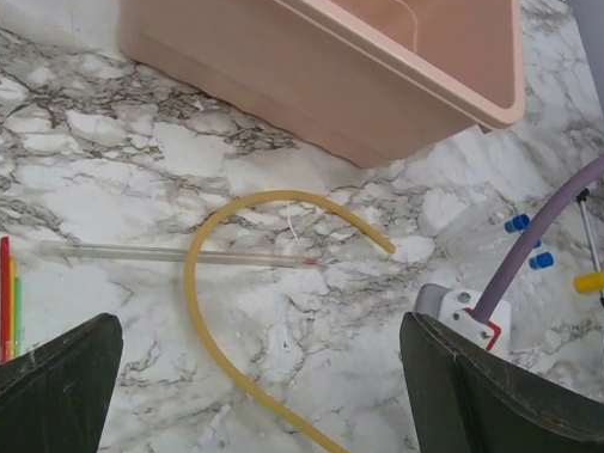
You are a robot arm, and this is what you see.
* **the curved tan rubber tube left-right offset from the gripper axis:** right 0.7 cm
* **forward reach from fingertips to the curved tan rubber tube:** 23.0 cm
